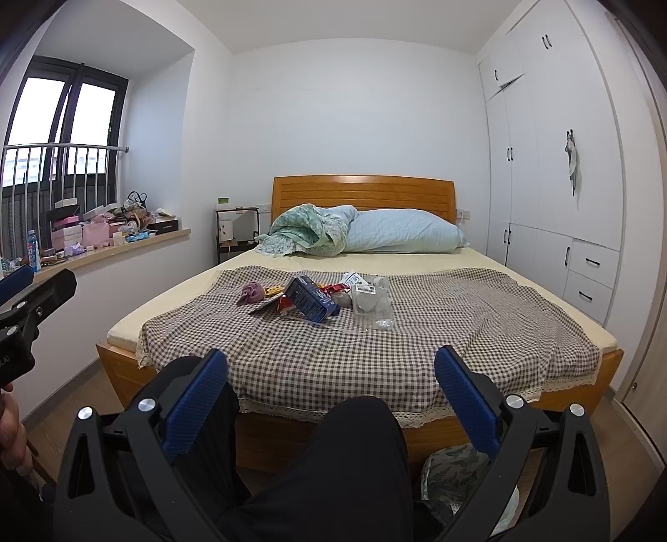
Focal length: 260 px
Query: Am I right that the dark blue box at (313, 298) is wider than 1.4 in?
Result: Yes.
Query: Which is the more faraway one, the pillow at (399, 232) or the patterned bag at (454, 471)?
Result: pillow
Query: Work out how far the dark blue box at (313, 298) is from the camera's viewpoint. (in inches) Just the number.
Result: 25.4
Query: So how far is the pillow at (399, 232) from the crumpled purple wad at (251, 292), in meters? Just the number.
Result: 1.172
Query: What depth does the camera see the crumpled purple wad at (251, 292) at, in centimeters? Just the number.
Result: 81.7
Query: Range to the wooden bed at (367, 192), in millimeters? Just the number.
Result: 2260
